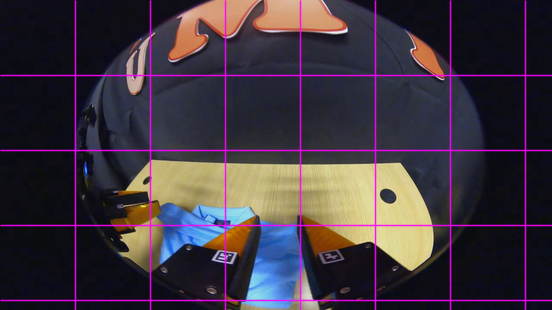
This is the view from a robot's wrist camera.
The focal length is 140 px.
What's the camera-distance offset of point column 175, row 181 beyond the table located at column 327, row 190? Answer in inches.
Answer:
1.8
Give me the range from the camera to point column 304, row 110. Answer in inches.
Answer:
9.7
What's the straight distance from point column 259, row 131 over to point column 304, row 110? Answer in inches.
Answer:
4.3
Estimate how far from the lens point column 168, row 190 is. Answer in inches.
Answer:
12.5
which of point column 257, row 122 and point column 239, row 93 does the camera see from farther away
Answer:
point column 257, row 122
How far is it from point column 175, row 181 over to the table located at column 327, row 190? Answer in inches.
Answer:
17.4
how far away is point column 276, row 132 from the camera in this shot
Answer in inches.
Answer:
11.6
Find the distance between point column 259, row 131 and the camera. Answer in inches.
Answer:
11.7
